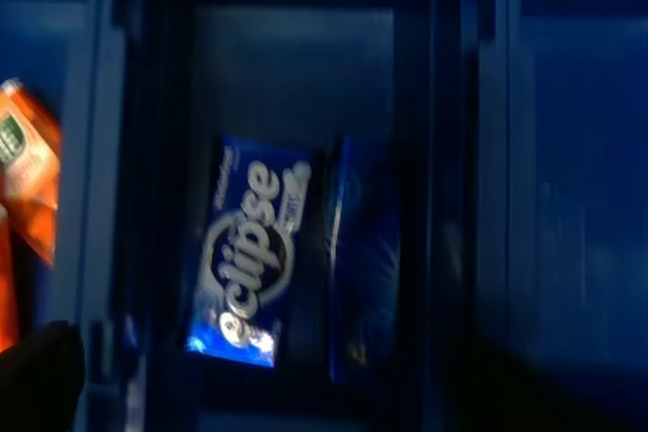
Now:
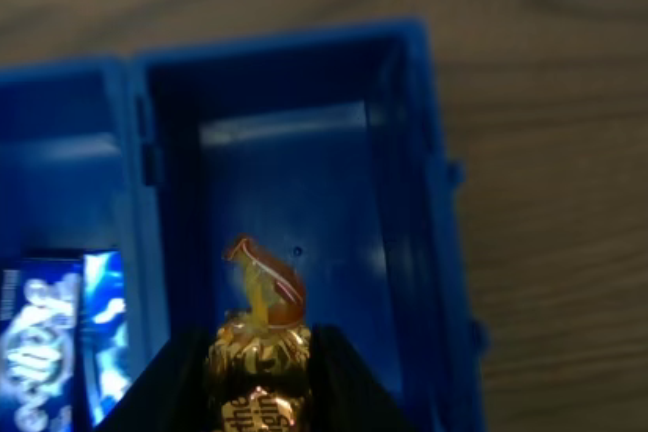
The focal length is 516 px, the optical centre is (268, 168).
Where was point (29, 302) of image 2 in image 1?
[250, 189]
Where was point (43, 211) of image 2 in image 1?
[251, 93]
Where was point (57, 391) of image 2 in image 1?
[269, 305]
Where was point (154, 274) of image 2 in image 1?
[520, 158]
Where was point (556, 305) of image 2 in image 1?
out of view
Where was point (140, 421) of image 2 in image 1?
on the gripper
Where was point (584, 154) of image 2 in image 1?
out of view
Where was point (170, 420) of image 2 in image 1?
on the gripper
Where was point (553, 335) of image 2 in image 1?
out of view
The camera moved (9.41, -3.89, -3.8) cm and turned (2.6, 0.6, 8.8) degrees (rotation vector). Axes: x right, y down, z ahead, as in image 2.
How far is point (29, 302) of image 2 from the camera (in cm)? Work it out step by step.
Same point in image 1: (250, 189)
Lens distortion: small
Without the rotation = (250, 189) rotated by (-2.6, -0.6, -8.8) degrees = (250, 215)
Shift in x = 250 - 29 = 221 px
Pixels from centre = 250 - 268 = -18 px
Depth = (focal length * move right - pixels from centre * move ahead) / shift = (516 * 9.41 - (-18) * (-3.8)) / 221 = (4855.56 - 68.4) / 221 = 4787.16 / 221 = 21.7 cm
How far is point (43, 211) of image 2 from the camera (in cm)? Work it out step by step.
Same point in image 1: (251, 93)
Lens distortion: small
Without the rotation = (251, 93) rotated by (-2.6, -0.6, -8.8) degrees = (236, 121)
Shift in x = 236 - 43 = 193 px
Pixels from centre = 236 - 268 = -32 px
Depth = (focal length * move right - pixels from centre * move ahead) / shift = (516 * 9.41 - (-32) * (-3.8)) / 193 = (4855.56 - 121.6) / 193 = 4733.96 / 193 = 24.5 cm
